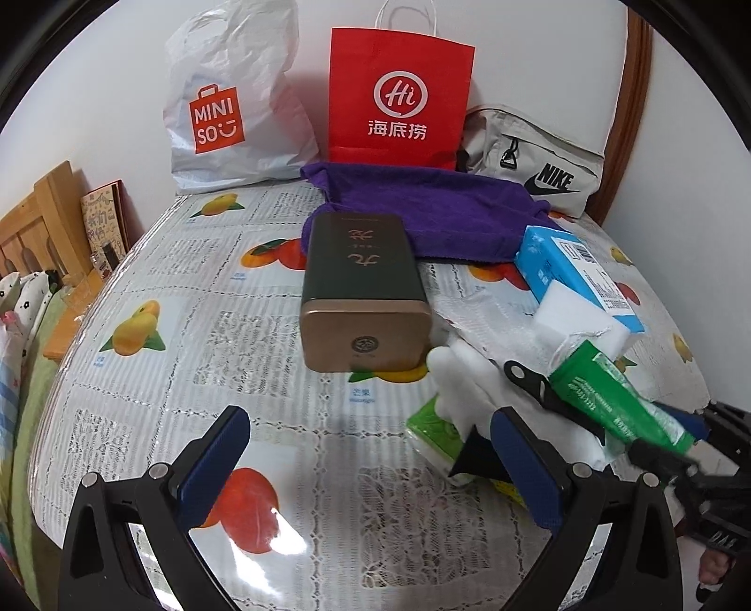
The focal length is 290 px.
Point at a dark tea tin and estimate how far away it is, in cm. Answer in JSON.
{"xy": [362, 292], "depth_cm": 17.1}
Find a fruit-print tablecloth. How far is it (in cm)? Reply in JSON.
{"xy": [155, 357], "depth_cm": 18.9}
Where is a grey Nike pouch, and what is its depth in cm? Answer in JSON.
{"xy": [535, 165], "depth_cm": 40.8}
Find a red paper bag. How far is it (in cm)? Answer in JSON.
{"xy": [399, 99], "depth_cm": 35.1}
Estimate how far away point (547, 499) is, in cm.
5.9
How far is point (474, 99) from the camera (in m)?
0.434
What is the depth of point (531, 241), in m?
0.271
